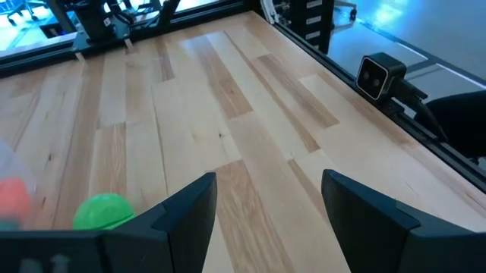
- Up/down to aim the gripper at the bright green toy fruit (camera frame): Down
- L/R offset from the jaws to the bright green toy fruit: Left by 13 cm
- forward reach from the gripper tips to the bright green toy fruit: 8 cm
